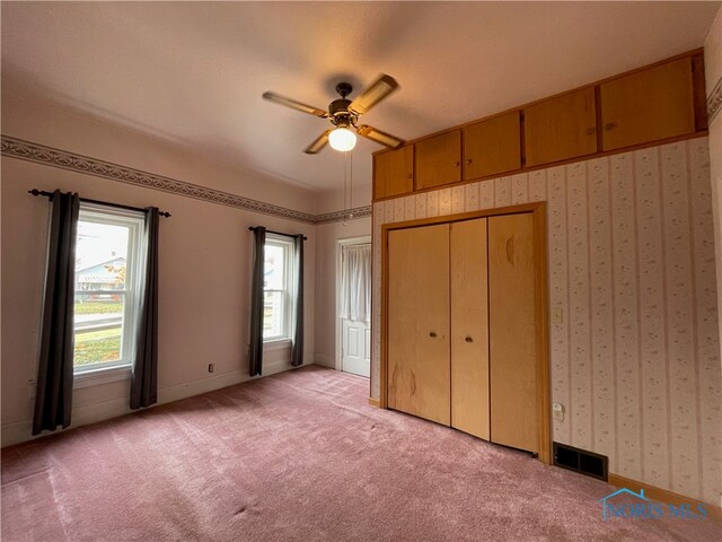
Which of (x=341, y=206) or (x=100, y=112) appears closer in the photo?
(x=100, y=112)

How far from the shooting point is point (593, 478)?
2162 millimetres

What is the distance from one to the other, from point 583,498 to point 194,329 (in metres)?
3.89

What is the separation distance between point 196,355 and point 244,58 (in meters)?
3.15

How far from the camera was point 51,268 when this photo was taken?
260 centimetres

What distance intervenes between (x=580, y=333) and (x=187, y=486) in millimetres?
2929

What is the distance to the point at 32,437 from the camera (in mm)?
2574

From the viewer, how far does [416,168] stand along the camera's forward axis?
10.5 feet

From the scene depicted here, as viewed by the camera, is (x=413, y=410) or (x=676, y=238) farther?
(x=413, y=410)

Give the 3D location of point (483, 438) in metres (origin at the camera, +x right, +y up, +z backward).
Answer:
(1.06, -1.45, -2.68)

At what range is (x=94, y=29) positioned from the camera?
6.20ft

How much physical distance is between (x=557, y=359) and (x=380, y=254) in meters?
1.88

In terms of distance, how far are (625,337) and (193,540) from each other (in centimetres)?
289

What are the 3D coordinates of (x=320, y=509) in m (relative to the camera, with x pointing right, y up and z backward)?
(-0.24, -1.43, -1.84)

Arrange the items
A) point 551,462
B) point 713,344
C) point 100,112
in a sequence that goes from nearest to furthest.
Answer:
1. point 713,344
2. point 551,462
3. point 100,112

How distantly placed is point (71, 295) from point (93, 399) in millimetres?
1036

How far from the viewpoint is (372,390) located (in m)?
3.43

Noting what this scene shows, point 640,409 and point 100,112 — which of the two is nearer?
point 640,409

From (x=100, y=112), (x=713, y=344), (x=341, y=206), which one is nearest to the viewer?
(x=713, y=344)

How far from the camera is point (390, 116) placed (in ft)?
9.25

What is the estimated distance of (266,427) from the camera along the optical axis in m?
2.87

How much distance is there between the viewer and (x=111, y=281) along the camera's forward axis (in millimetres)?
3119

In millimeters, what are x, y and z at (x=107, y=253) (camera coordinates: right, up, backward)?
(-2549, 176, -3107)
